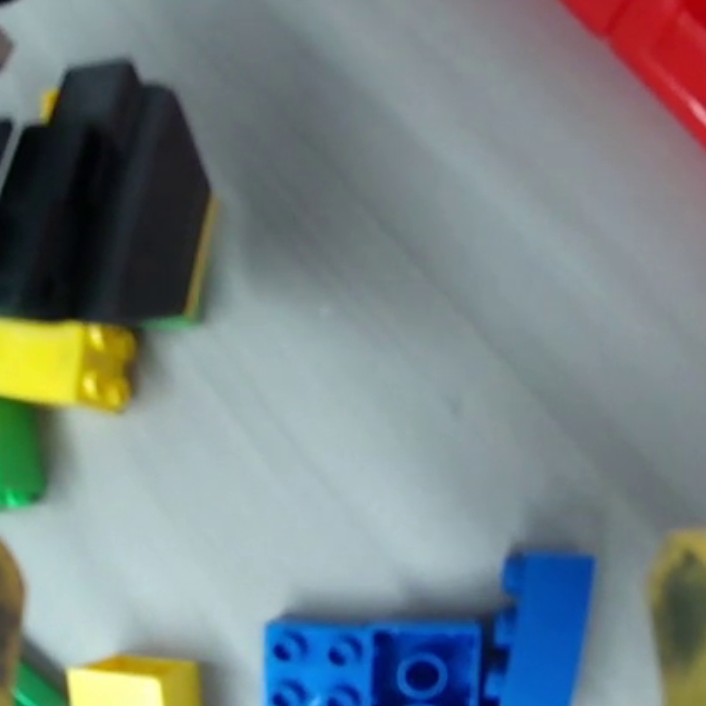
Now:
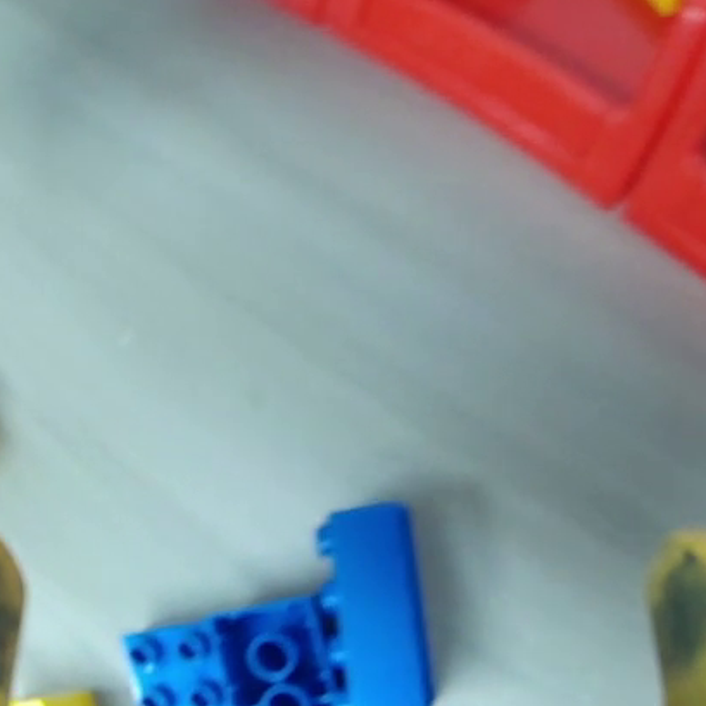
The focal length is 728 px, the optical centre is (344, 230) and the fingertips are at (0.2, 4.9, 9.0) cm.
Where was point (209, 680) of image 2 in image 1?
[350, 687]
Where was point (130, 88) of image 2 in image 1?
[368, 34]
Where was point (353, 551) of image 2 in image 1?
[535, 593]
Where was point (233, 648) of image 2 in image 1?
[385, 661]
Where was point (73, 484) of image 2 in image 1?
[233, 447]
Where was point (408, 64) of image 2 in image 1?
[691, 114]
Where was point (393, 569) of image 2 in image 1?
[569, 619]
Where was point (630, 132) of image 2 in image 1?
out of view
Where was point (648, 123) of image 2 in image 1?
out of view
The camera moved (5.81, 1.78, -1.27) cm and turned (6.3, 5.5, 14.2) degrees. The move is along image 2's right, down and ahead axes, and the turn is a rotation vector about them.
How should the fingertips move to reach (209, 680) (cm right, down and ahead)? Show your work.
Match in image 1: (350, 687)
Lens distortion: too large to triangulate
Estimated depth ≈ 17.5 cm
Right of the camera ≈ -3.9 cm
Down from the camera ≈ 13.0 cm
From the fingertips = (right, down, depth) - fingertips = (-3.9, 13.0, 17.5) - (0.2, 4.9, 9.0) = (-4.1, 8.1, 8.5) cm
If I closed now, would that point be between the fingertips? no
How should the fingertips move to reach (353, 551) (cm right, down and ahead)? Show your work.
Match in image 1: (535, 593)
Lens distortion: too large to triangulate
Estimated depth ≈ 17.5 cm
Right of the camera ≈ 0.2 cm
Down from the camera ≈ 8.3 cm
From the fingertips = (right, down, depth) - fingertips = (0.2, 8.3, 17.5) - (0.2, 4.9, 9.0) = (0.0, 3.4, 8.5) cm
If I closed now, would that point be between the fingertips? no
